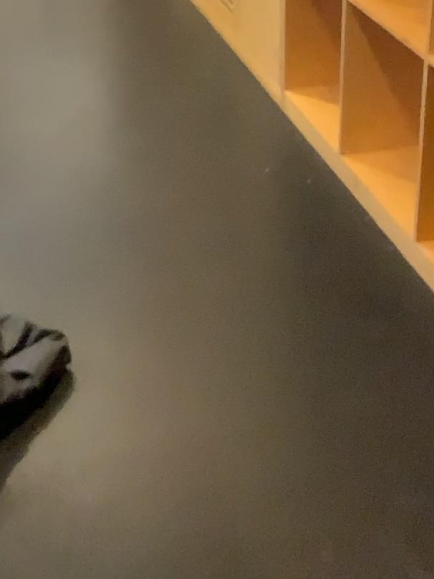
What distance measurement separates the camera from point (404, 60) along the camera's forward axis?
9.73ft

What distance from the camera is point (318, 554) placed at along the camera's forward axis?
2.05m

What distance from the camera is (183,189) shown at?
3.26 metres

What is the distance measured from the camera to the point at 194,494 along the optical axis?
2.18m

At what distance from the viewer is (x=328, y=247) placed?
9.73ft

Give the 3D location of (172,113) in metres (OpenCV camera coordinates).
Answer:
(-0.14, -0.57, 3.73)

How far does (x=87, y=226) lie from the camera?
3.07 metres

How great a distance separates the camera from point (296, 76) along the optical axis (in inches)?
145

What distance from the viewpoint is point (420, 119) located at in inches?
107

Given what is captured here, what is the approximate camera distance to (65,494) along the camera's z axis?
2191 millimetres
